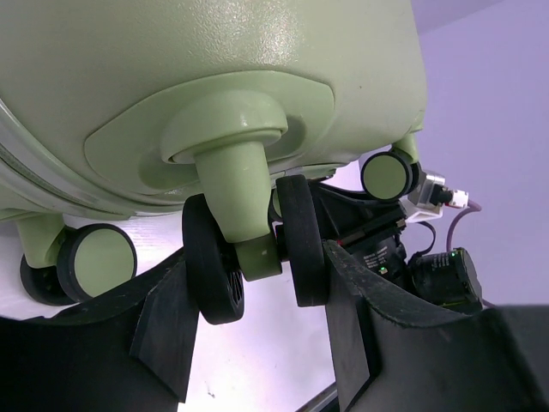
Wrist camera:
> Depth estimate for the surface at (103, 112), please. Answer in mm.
Maybe 100 millimeters.
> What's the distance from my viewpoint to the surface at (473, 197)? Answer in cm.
It's 74.4 centimeters away.
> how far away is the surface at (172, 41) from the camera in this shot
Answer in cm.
It's roughly 8.8 centimeters from the lens.
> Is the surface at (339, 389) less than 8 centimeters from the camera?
no
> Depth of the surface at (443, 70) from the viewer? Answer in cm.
The camera is 80.8 centimeters from the surface at (443, 70).
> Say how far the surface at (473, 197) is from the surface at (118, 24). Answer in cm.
Close to 81.7 centimeters.
